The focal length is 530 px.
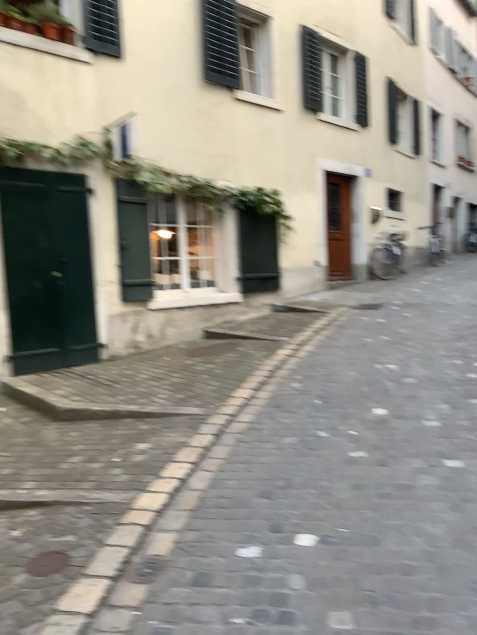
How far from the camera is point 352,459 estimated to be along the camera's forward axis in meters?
3.27

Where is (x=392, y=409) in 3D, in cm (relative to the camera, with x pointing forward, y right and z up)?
(398, 114, -70)

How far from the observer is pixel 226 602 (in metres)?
2.15

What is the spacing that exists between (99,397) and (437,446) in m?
2.92

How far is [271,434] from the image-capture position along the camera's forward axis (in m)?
3.80

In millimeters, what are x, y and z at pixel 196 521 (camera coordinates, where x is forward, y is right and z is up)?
(2771, -225, -1068)

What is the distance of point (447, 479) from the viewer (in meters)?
2.91

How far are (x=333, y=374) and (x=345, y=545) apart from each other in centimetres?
264

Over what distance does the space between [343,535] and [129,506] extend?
1173 mm

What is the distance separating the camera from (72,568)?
240 cm

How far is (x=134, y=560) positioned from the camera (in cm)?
247

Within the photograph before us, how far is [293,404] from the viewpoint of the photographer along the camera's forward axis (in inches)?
171

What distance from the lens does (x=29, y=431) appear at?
427 cm

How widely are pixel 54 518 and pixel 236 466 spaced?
110cm

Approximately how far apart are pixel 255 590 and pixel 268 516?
566 millimetres

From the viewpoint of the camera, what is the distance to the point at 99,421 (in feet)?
14.2

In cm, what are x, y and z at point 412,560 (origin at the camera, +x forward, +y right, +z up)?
(229, 74, -105)
